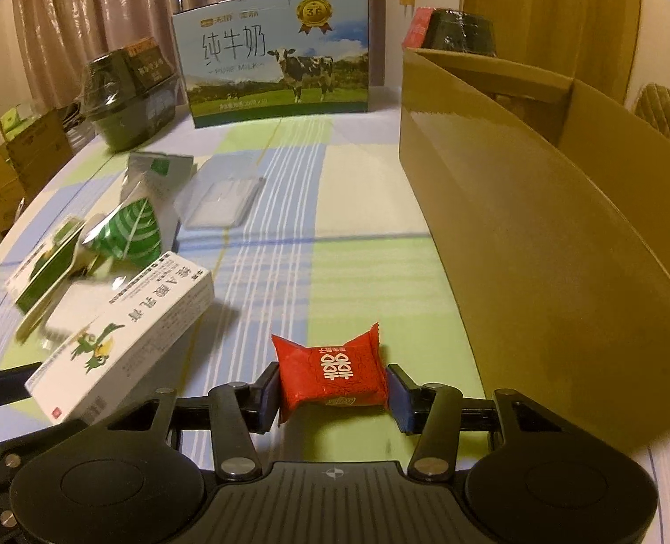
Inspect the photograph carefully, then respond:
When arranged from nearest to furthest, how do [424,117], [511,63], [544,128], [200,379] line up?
1. [200,379]
2. [424,117]
3. [511,63]
4. [544,128]

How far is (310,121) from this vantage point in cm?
44.1

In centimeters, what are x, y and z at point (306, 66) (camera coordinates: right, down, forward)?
(-3.9, -29.0, 40.0)

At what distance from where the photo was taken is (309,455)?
14.7 cm

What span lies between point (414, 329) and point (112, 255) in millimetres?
238

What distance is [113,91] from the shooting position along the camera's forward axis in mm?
351

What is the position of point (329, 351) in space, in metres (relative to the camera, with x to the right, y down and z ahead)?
(-0.002, 0.034, 0.140)

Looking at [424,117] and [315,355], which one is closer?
[315,355]

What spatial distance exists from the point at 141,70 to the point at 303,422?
53.7cm

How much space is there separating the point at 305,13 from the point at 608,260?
45.0 cm

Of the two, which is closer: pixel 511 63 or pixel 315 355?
pixel 315 355

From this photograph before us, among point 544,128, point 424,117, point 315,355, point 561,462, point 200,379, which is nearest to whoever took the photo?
point 561,462

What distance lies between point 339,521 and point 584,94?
417mm

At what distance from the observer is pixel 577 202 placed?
0.08 meters

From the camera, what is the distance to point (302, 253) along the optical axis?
0.25 m

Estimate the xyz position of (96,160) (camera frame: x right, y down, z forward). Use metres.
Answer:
(-0.406, -0.199, 0.435)

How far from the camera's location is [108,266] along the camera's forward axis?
0.26 metres

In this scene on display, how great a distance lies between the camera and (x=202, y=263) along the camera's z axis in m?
0.25

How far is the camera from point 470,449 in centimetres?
13.7

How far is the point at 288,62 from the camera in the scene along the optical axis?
15.52 inches

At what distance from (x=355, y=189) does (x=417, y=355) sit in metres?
0.18

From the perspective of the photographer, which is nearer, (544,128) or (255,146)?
(544,128)

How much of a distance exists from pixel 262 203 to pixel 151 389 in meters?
0.19
